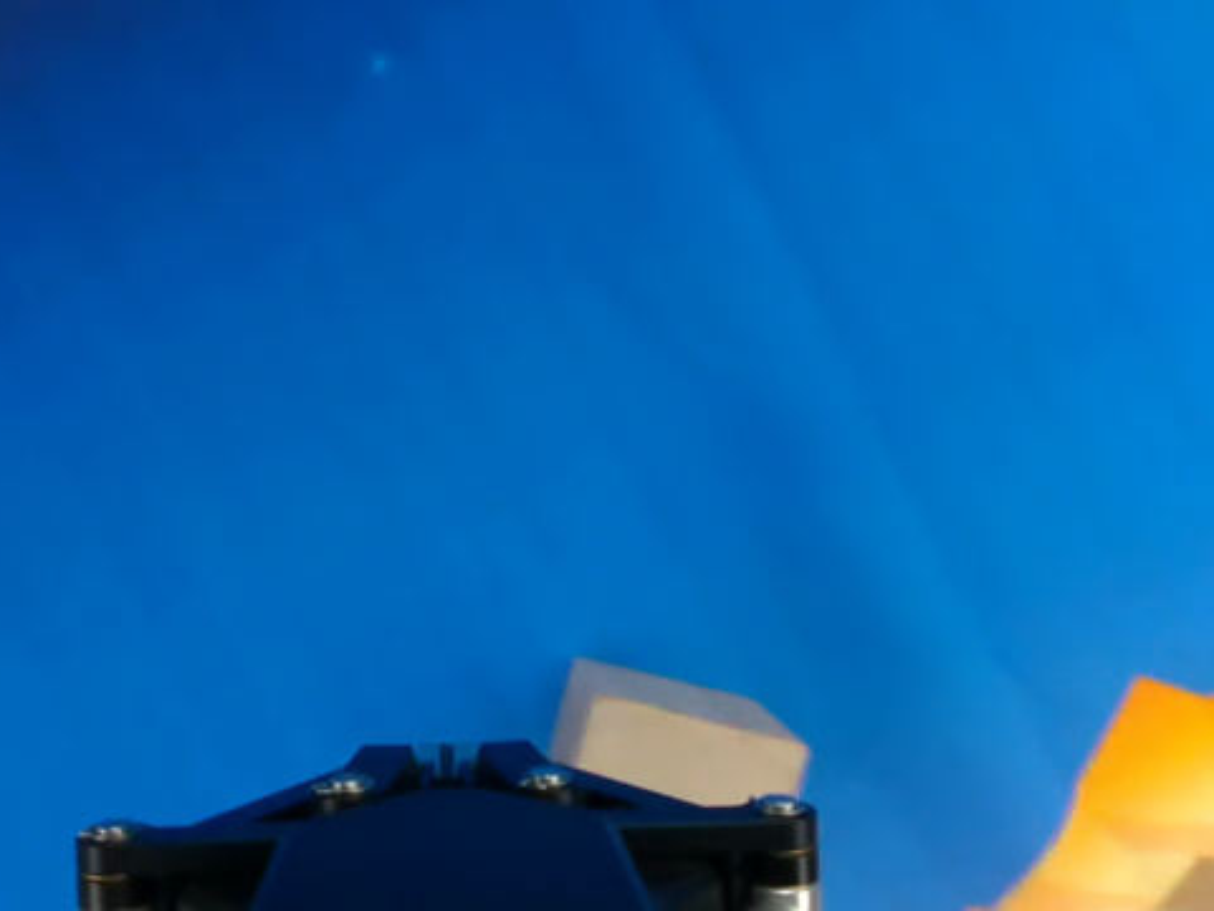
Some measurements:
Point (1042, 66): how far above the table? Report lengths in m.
0.000 m
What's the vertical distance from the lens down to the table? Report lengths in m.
0.367 m
